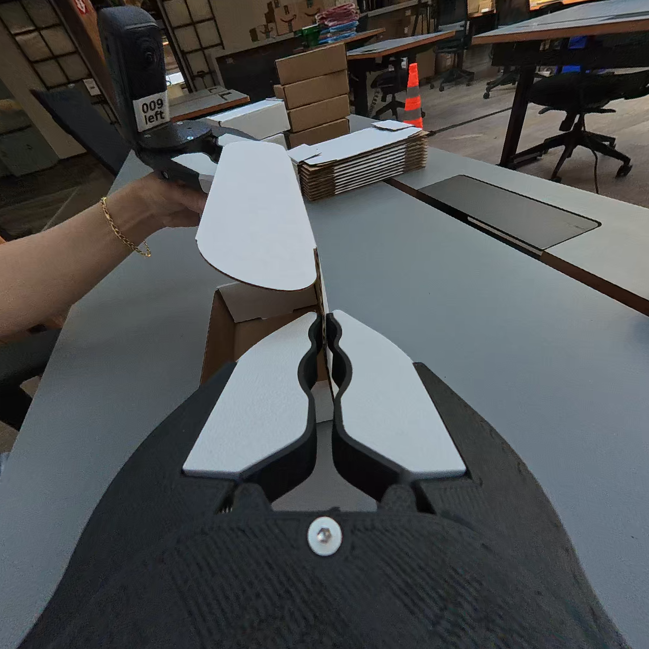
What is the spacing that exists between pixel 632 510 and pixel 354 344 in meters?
0.207

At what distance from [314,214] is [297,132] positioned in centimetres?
31.1

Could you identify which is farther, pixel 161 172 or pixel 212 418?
pixel 161 172

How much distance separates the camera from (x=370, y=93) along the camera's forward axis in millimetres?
3947

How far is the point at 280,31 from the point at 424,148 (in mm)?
6507

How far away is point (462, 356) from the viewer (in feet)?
0.865

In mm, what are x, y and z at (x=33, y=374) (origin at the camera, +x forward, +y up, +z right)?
(414, -72, -415)

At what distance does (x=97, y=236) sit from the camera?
33.9 centimetres

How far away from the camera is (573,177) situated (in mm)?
1927

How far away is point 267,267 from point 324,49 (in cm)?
76.9

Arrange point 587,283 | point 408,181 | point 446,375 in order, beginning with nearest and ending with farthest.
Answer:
point 446,375 < point 587,283 < point 408,181

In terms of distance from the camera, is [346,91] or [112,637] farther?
[346,91]

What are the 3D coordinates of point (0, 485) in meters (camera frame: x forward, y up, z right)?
(0.250, -0.141, -0.282)

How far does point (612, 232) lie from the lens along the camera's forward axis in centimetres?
35.1

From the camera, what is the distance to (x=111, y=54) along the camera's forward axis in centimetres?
24.4

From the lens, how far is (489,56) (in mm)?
5000

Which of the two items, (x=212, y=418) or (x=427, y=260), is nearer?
(x=212, y=418)

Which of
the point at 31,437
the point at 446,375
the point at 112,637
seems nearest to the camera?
the point at 112,637

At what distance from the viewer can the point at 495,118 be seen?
313.4cm

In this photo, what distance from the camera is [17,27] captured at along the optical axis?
197.90 inches

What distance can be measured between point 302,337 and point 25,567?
27.8 centimetres

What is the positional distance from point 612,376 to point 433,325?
0.139 meters

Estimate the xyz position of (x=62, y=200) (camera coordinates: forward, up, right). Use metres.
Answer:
(4.135, 1.725, -3.667)
